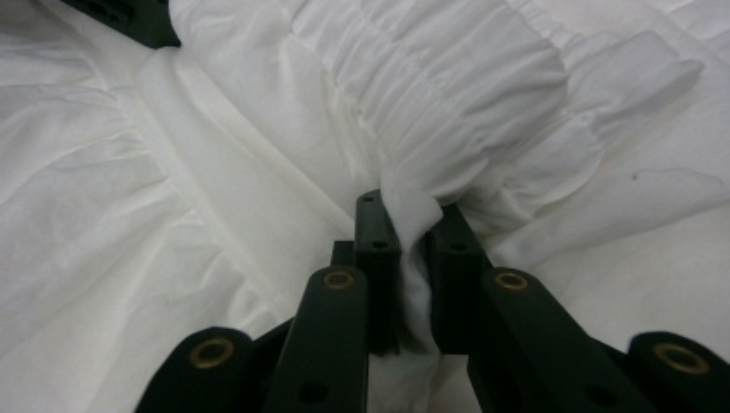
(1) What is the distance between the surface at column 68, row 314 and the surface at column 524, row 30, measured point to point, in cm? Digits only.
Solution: 15.1
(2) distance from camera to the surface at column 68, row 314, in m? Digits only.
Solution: 0.115
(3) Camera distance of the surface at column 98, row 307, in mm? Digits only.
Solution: 114
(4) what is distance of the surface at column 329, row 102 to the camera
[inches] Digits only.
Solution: 4.3
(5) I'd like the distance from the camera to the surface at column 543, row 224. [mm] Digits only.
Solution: 106
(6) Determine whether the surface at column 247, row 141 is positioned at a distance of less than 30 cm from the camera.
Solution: yes
